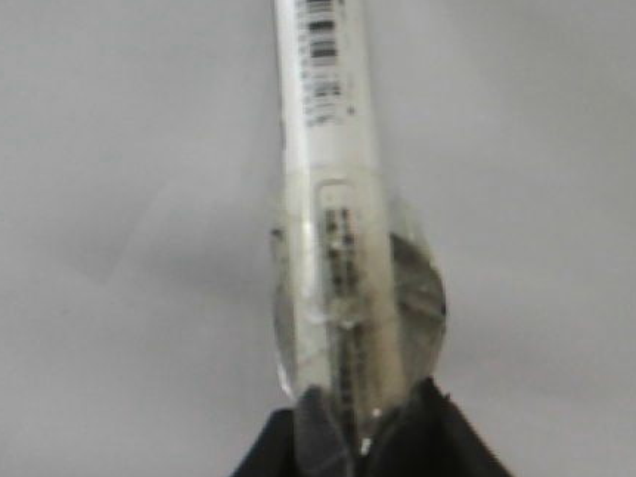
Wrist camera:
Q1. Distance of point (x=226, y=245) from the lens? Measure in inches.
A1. about 6.9 in

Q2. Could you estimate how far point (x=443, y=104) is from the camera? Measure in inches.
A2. about 5.8 in

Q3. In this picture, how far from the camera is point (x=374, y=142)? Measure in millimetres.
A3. about 136 mm

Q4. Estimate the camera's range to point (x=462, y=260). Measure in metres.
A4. about 0.162 m

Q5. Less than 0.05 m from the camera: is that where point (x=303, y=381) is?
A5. no

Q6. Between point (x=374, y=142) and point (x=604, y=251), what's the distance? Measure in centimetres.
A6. about 5.6 cm

